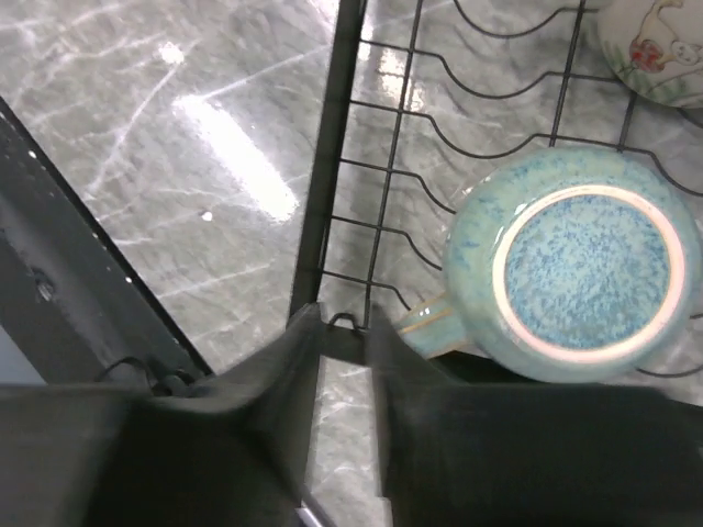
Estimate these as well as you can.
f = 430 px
Camera distance of the surface at [193, 221]? Give it in cm. Round it.

Roughly 31 centimeters.

The surface at [100, 43] nearer to the lens than the surface at [632, 75]? Reply YES or NO.

NO.

Work out how far the surface at [655, 23] is from the surface at [223, 100]. Give it in cm. Round it.

Roughly 25 centimeters.

the surface at [655, 23] further from lens than the surface at [223, 100]
Reply YES or NO.

NO.

In the actual world, the surface at [632, 75] is how far from the surface at [555, 261]? Give it in cm. Round it.

Roughly 13 centimeters.

Would you say the surface at [115, 291] or the surface at [555, 261] is farther from the camera?

The surface at [115, 291].

